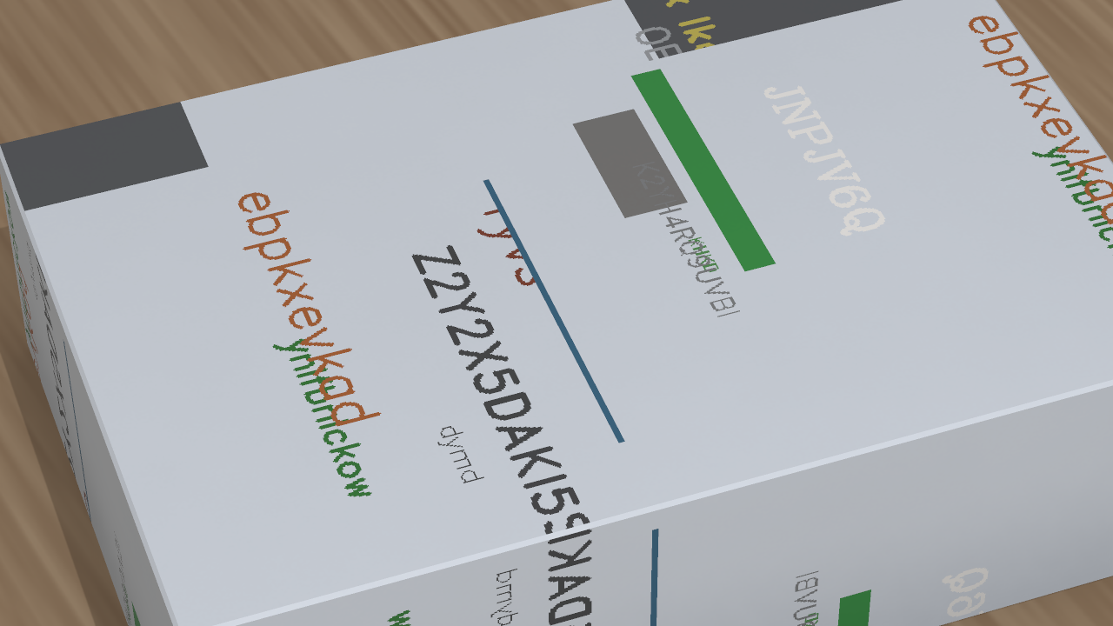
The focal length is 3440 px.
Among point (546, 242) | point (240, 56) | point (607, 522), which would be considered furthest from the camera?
point (240, 56)

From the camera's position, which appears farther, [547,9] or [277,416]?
[547,9]

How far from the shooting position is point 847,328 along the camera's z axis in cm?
69.8

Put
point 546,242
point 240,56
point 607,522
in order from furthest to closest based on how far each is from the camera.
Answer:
1. point 240,56
2. point 546,242
3. point 607,522

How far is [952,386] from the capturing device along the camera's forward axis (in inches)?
27.02

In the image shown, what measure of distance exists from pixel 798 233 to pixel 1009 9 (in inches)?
6.81

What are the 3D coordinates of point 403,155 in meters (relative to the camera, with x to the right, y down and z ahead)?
(-0.033, -0.034, 0.737)

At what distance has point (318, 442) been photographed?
0.68 meters

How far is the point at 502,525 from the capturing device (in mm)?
660

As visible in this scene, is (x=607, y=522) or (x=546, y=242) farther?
(x=546, y=242)

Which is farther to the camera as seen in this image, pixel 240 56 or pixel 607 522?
pixel 240 56

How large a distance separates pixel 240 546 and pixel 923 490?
13.8 cm

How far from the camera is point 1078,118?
74.4 cm

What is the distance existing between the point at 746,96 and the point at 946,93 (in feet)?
0.14

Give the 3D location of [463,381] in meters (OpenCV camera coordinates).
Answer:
(-0.019, 0.014, 0.688)

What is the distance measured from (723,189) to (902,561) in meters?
0.09

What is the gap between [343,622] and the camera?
2.146ft

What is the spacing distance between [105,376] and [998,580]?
19.0 centimetres

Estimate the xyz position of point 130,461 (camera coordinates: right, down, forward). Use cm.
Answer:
(-8.3, 2.9, 67.3)

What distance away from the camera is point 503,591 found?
664 mm

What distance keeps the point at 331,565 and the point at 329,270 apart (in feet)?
0.27

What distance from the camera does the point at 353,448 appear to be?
0.68 metres

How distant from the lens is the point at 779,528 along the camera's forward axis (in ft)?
2.23
